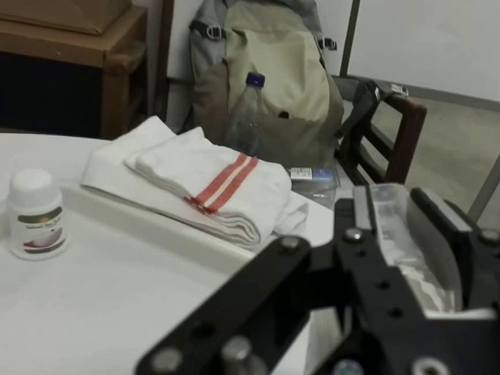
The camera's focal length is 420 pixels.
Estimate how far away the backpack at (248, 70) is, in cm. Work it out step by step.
Actual size ≈ 27.5 cm
Edge pixels: (191, 69), (327, 73)
Size in the image = √((327 - 191)² + (73 - 69)²) = 136 px
Depth = focal length × actual size / size in the image = 420 × 27.5 / 136 = 84.9 cm
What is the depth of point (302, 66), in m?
0.849
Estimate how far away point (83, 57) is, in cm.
70.6
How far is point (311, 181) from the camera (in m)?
0.806
